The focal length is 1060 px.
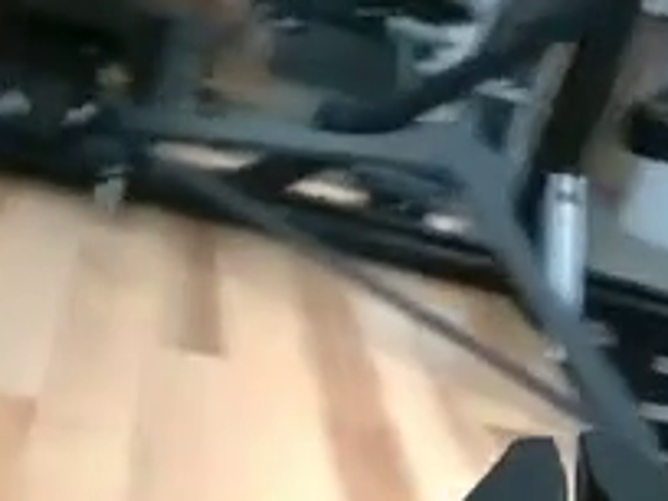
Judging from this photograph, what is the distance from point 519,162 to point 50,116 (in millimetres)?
335

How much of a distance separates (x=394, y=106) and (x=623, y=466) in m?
0.71

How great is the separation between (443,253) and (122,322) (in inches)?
12.72

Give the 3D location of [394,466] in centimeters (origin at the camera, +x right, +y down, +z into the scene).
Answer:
(3.2, 10.8, 52.9)

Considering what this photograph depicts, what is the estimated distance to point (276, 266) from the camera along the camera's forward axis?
75.1cm

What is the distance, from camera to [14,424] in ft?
1.54

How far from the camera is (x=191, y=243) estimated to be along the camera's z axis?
0.74 m

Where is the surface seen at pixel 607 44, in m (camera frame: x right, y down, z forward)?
(0.202, -0.151, 0.766)

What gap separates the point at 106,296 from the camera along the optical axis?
621 mm

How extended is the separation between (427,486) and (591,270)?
1.529ft

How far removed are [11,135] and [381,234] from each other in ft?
0.90

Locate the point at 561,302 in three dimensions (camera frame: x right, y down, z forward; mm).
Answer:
(153, 35, 694)

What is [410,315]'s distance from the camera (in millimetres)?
721

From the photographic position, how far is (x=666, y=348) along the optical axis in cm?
91.2

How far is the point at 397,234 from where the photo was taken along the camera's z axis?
0.84 m

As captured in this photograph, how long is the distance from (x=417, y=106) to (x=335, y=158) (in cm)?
7.2

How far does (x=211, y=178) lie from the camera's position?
0.80m

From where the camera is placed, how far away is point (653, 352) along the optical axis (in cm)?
91.0
